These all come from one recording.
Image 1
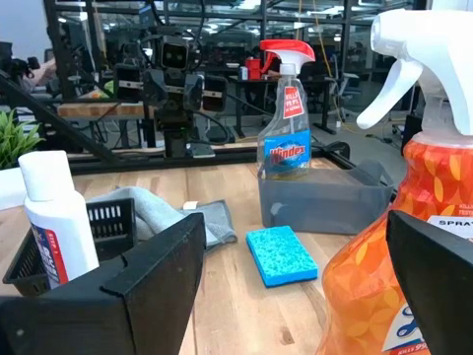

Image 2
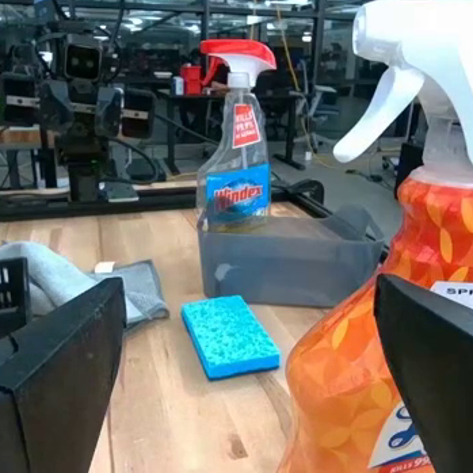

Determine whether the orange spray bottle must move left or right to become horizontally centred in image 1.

left

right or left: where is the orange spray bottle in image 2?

right

